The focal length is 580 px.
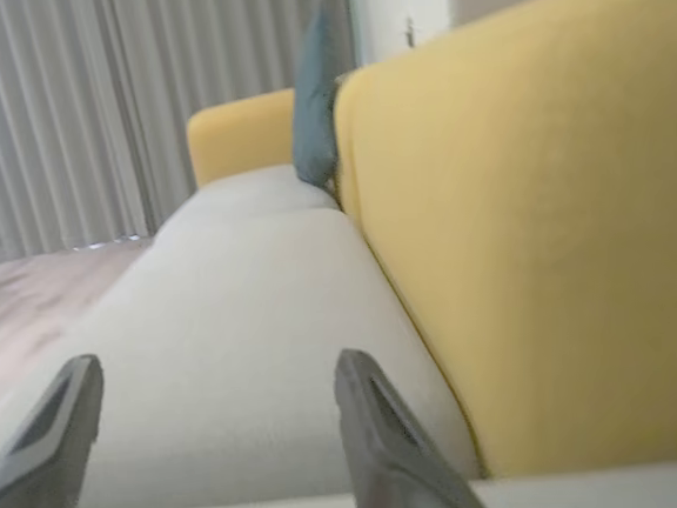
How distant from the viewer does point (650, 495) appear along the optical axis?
0.386 m

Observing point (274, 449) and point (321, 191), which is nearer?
point (274, 449)

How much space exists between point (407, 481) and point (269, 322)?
0.682 meters

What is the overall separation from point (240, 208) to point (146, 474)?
126.4 centimetres

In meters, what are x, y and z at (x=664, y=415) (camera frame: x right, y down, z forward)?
(0.249, 0.127, 0.494)

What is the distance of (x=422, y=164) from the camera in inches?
28.02

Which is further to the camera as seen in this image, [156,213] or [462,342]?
[156,213]

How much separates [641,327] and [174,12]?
3531 mm

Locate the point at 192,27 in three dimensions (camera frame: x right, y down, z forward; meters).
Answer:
(-0.864, -1.335, 3.485)

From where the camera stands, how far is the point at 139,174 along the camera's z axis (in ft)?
11.835

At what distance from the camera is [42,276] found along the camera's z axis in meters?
2.979

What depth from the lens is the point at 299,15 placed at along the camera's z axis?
353.6 cm

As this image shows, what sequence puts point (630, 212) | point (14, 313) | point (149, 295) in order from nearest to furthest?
point (630, 212)
point (149, 295)
point (14, 313)

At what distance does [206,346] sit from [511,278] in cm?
37.1

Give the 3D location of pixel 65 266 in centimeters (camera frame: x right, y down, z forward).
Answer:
(-156.1, 5.3, 313.5)

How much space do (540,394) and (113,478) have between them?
0.397 meters

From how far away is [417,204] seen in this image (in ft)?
2.494

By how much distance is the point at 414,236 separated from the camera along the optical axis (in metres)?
0.794

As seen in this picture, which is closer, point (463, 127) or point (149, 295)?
point (463, 127)

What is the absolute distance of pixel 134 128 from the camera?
3.560 metres

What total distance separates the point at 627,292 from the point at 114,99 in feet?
11.617

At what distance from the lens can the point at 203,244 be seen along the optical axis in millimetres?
1295

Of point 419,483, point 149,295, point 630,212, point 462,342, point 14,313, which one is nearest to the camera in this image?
point 419,483
